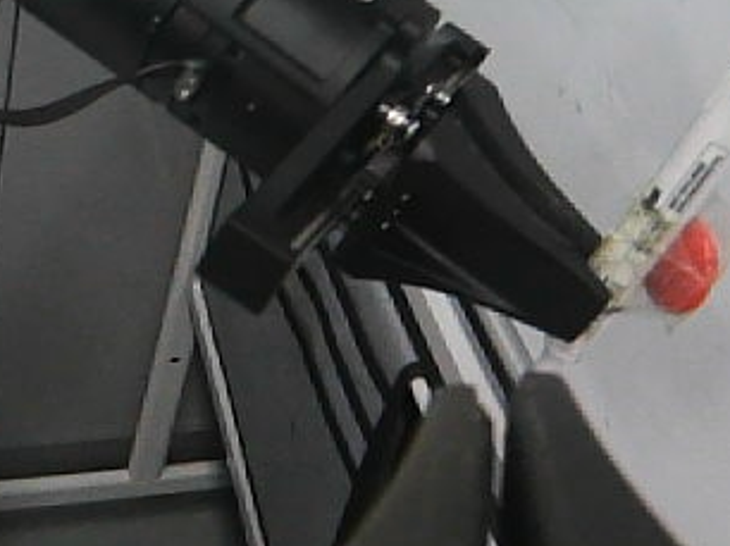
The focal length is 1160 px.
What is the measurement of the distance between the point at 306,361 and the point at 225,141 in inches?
20.81

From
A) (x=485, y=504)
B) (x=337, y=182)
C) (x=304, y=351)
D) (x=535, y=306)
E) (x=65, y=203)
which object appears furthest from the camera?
(x=65, y=203)

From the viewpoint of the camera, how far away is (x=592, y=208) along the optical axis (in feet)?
1.664

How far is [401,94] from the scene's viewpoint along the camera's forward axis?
310 millimetres

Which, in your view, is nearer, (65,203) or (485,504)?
(485,504)

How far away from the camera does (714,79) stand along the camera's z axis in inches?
16.76

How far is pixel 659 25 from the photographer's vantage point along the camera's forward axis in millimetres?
457

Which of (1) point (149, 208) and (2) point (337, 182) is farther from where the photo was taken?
(1) point (149, 208)

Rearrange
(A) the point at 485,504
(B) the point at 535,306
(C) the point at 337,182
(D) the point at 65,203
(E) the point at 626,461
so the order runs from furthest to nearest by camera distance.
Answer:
(D) the point at 65,203, (E) the point at 626,461, (B) the point at 535,306, (C) the point at 337,182, (A) the point at 485,504

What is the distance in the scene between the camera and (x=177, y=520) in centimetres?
145.8

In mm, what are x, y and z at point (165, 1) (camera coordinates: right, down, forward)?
(-52, -72, 311)

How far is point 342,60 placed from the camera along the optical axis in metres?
0.302

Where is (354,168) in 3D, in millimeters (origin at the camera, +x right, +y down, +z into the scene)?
(-3, -27, 299)

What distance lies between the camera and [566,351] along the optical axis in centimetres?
32.9

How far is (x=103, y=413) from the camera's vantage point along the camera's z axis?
1339mm

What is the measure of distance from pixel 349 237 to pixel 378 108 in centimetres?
3.9

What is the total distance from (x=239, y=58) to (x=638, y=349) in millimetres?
240

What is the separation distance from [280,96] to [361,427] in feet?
1.552

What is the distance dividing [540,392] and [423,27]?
0.217 meters

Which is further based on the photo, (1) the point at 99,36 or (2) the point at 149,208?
(2) the point at 149,208

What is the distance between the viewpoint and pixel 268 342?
0.938 meters

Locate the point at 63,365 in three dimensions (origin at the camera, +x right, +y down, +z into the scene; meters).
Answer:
(-0.307, 0.092, 1.273)
